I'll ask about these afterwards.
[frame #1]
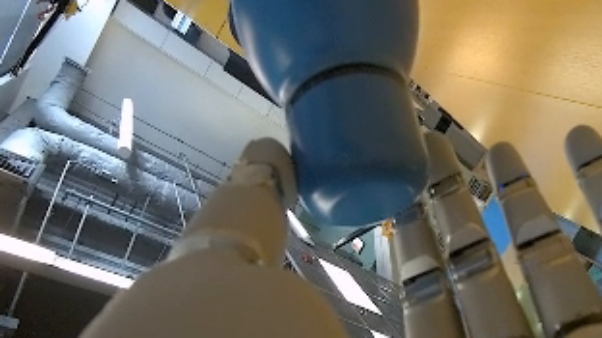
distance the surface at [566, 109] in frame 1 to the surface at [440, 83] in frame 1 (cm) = 41.1
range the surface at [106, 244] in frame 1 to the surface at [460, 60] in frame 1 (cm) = 562.8
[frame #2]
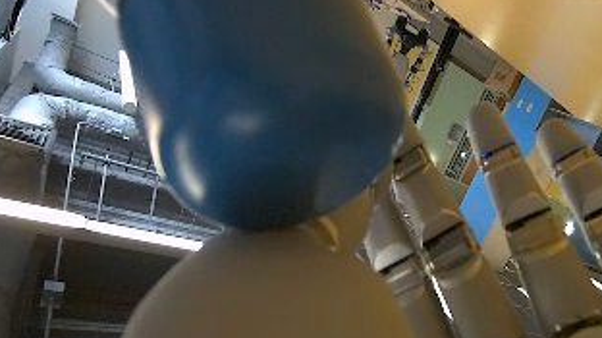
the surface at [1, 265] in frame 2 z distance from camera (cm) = 290.0
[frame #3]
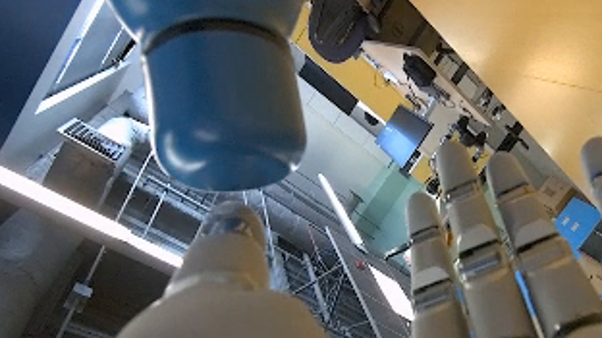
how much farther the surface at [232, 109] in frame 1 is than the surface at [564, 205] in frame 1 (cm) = 609.4
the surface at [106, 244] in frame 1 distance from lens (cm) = 571.4
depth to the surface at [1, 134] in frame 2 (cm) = 363.6
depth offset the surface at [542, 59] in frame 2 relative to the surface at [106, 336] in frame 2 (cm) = -262.3
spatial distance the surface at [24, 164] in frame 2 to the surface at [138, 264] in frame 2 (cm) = 106.0
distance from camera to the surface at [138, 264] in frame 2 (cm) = 412.7
